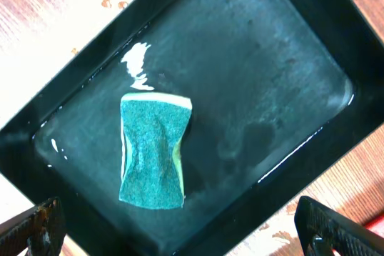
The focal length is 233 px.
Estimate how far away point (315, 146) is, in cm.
20.3
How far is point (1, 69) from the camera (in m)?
0.198
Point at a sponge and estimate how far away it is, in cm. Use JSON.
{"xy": [154, 153], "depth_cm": 17.6}
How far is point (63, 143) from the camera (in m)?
0.206
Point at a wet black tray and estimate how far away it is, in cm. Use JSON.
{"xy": [273, 84], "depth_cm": 20.6}
